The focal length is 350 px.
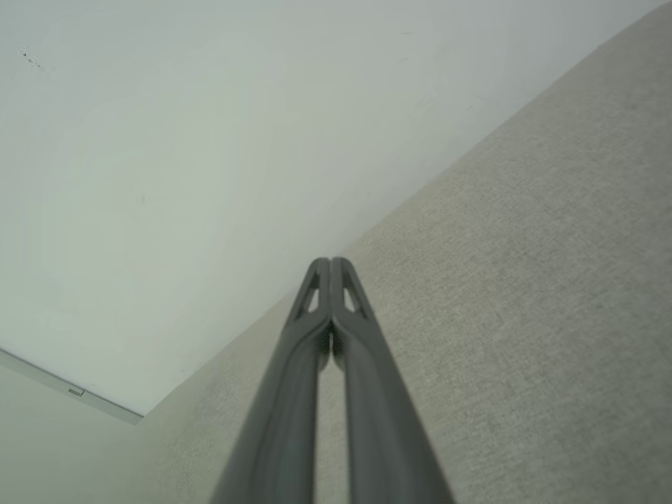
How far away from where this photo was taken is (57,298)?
2.428 ft

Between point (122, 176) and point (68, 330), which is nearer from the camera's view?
point (122, 176)

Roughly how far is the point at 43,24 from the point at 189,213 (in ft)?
1.148

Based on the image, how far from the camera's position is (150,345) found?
32.38 inches

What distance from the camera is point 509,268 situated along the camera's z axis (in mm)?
233

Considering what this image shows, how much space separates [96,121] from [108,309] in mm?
424

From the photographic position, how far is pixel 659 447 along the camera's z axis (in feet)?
0.418

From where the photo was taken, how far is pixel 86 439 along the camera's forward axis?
88.7 centimetres

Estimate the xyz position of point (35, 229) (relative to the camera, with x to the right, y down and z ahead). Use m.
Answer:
(-0.597, -0.044, 0.647)

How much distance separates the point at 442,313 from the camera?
25.0 centimetres

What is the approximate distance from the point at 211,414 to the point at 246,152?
403 mm

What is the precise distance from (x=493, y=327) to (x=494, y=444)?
68 millimetres

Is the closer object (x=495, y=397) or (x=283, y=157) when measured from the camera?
(x=495, y=397)

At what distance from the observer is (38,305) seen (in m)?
0.750

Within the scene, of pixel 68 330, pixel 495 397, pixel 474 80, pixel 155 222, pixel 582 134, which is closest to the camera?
pixel 495 397

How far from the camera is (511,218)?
0.266 metres

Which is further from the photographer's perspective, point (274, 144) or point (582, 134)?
point (274, 144)

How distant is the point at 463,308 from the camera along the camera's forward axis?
0.783ft

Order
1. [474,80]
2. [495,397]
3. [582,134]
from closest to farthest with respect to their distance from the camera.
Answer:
[495,397] < [582,134] < [474,80]

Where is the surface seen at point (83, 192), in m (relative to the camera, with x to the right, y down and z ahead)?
(-0.466, -0.110, 0.610)

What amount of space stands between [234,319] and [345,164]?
0.434 meters

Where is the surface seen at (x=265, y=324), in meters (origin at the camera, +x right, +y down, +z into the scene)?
(-0.101, 0.104, 0.490)

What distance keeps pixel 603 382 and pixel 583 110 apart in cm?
24.7
